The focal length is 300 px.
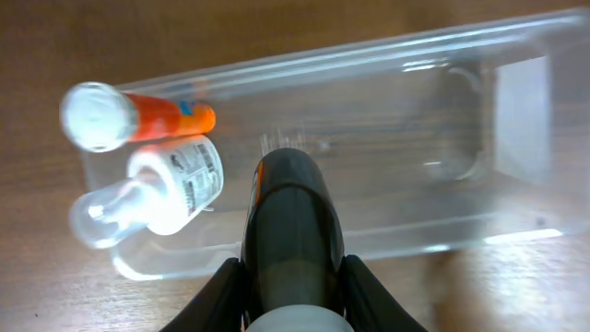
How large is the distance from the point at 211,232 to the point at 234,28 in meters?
0.199

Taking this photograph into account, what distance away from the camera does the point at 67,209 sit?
31.1cm

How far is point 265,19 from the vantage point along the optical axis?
268mm

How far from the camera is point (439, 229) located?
0.294 meters

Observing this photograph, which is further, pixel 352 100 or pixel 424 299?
pixel 424 299

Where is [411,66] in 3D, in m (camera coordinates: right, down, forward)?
(0.104, -0.090, 0.268)

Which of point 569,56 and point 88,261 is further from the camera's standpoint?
point 88,261

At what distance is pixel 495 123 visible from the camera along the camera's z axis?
267 mm

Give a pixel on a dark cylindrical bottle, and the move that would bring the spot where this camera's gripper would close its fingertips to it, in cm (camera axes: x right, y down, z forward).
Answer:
(290, 207), offset (-0.1, -2.1, -0.3)

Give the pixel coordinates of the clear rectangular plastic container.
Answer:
[416,41]

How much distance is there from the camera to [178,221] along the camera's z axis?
0.203 m

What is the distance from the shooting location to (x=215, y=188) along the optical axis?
0.265m

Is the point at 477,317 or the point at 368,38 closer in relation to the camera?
the point at 368,38

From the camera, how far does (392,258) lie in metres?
0.303

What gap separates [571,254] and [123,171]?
0.452 m

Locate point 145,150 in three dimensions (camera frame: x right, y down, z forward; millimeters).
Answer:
(-99, -10, 194)

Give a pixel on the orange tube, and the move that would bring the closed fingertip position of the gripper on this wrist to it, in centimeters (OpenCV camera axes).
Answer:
(166, 117), offset (-8.1, -6.5, 9.3)

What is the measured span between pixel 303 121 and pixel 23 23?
279mm

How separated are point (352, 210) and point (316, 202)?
0.205 m

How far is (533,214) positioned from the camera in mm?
286
